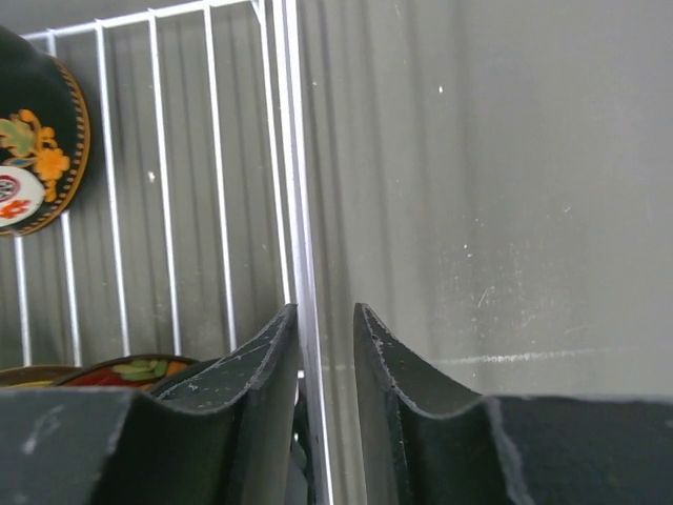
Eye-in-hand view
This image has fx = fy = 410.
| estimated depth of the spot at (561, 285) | 212 mm. |
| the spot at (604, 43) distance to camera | 205 mm. |
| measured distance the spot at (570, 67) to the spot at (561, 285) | 111 mm. |
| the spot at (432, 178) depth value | 217 mm. |
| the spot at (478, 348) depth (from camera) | 218 mm. |
